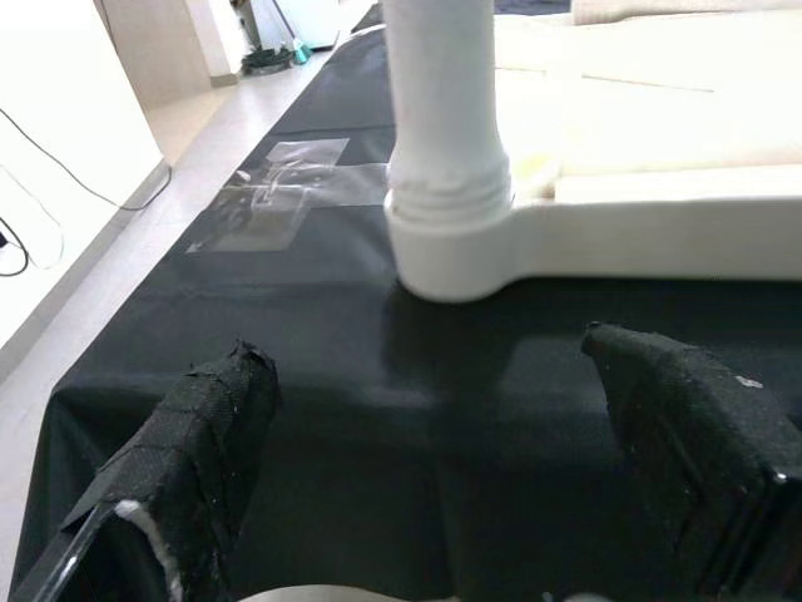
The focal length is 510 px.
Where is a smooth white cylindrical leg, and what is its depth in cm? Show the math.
Location: (449, 201)
Endpoints: (393, 151), (501, 146)
Apparent size = √((501 − 393)² + (151 − 146)²) = 108 px
Actual size ≈ 4.5 cm
Depth = focal length × actual size ÷ apparent size = 510 × 4.5 ÷ 108 = 21.2 cm
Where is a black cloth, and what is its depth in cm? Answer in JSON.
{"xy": [441, 452], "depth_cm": 19.2}
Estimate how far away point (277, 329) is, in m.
0.233
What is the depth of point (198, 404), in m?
0.073
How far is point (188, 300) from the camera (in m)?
0.257
